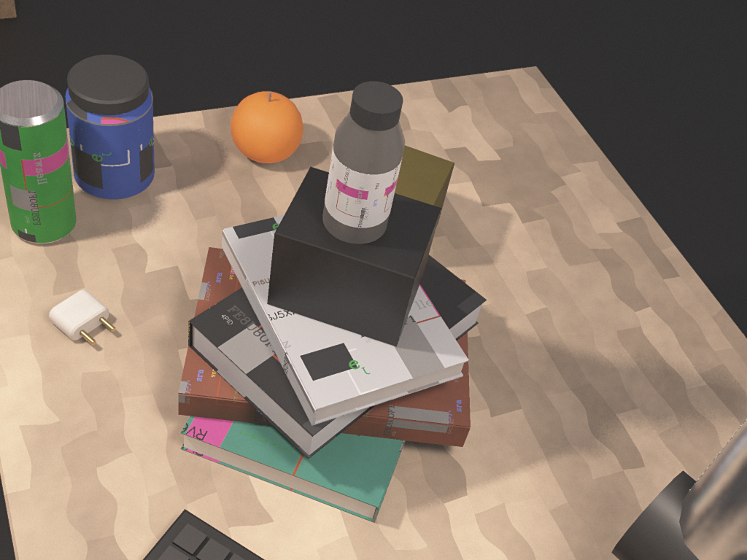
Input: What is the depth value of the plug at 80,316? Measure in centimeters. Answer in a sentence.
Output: The camera is separated from the plug at 80,316 by 75.7 cm.
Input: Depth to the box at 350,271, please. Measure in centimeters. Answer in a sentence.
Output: The estimated depth of the box at 350,271 from the camera is 63.9 cm.
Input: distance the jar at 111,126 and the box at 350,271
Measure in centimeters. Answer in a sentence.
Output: The distance separating the jar at 111,126 and the box at 350,271 is roughly 28.0 cm.
